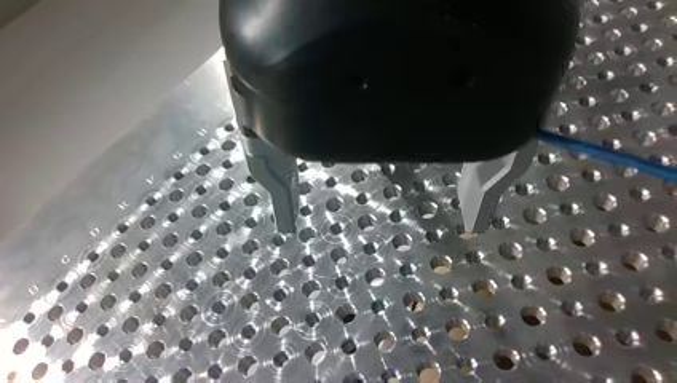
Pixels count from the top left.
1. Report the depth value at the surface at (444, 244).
0.21 m
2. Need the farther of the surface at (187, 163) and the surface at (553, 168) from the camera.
the surface at (187, 163)
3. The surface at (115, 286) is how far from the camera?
0.24 m
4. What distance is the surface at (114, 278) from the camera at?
0.24 m
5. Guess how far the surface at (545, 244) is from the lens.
0.20 m
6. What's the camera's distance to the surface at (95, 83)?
0.34 m
